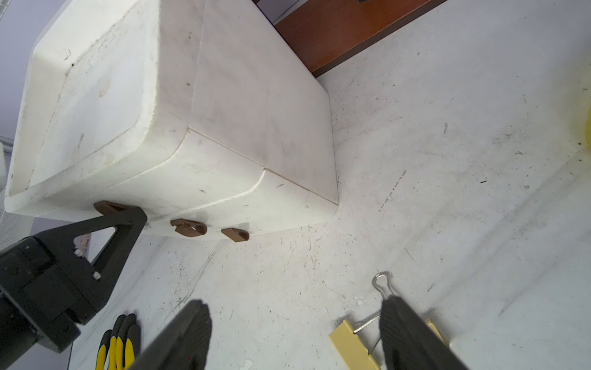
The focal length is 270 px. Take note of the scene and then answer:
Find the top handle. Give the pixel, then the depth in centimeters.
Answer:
(108, 208), 23.0 centimeters

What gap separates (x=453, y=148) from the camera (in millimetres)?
292

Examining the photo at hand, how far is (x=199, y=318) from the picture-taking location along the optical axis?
9.1cm

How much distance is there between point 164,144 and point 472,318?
11.45 inches

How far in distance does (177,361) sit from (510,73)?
14.49 inches

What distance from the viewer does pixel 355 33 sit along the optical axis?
38.2cm

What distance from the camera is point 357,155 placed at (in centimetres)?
35.2

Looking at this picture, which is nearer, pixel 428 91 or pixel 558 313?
pixel 558 313

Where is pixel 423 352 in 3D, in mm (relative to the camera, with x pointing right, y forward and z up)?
(32, 71, -39)

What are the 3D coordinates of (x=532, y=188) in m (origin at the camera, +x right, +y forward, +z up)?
(0.219, 0.250, -0.002)

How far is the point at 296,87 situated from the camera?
30.9 centimetres

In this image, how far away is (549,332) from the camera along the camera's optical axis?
0.23 m

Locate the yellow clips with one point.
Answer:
(354, 352)

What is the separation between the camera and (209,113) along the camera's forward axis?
0.585ft

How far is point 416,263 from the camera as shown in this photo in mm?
287

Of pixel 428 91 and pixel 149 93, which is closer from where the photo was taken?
pixel 149 93

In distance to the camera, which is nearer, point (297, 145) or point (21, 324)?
point (21, 324)

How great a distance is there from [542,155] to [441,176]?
8.5 cm

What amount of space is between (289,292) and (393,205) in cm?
16.9
